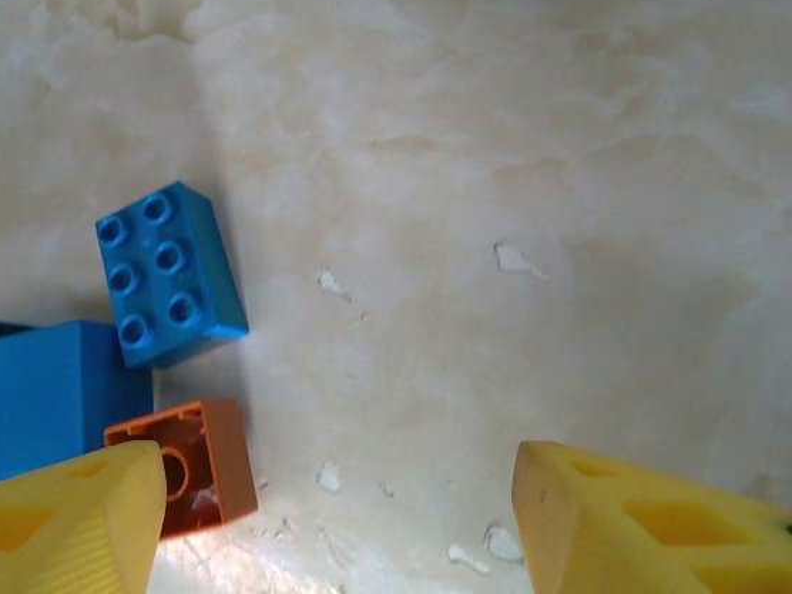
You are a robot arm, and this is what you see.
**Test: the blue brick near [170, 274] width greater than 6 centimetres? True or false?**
False

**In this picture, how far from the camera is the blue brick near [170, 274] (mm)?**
About 156 millimetres

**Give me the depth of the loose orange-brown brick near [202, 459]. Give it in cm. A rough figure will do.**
About 14 centimetres

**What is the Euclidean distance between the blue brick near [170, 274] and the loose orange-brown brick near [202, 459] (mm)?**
About 50 millimetres

